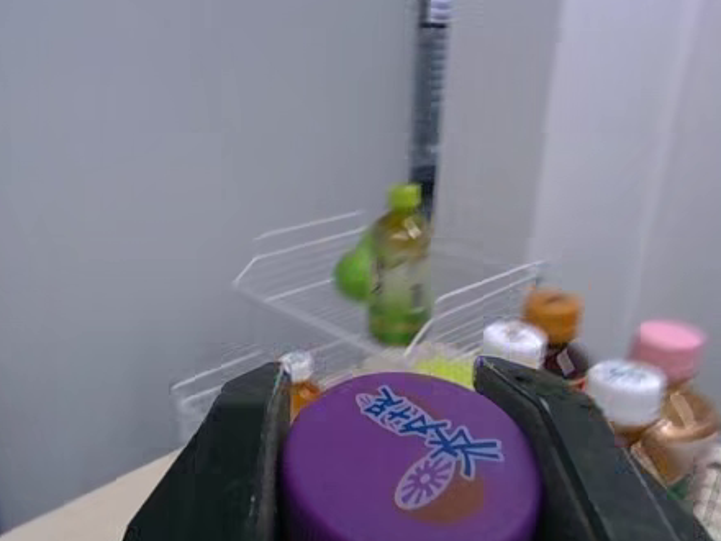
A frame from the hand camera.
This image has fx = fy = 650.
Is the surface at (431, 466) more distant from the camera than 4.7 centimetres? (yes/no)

Yes.

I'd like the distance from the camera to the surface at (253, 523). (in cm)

5.9 centimetres.

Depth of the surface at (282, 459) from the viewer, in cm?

7.5 centimetres.

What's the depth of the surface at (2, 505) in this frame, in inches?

26.8 inches.

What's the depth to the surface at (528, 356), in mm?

309 millimetres.

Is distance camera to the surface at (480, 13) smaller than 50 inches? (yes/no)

Yes.

